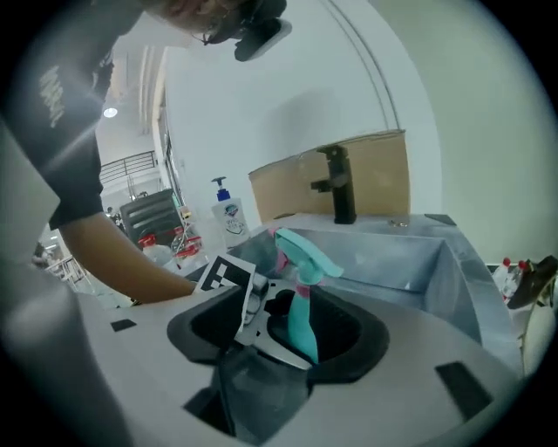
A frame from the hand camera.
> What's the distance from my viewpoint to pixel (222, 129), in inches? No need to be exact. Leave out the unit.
25
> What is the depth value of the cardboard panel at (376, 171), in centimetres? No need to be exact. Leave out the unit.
28
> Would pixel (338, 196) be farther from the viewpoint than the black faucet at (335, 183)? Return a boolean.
true
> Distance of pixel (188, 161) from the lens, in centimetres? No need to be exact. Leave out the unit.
118
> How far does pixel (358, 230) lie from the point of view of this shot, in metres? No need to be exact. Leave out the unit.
0.25
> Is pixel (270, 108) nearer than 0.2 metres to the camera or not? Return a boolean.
false
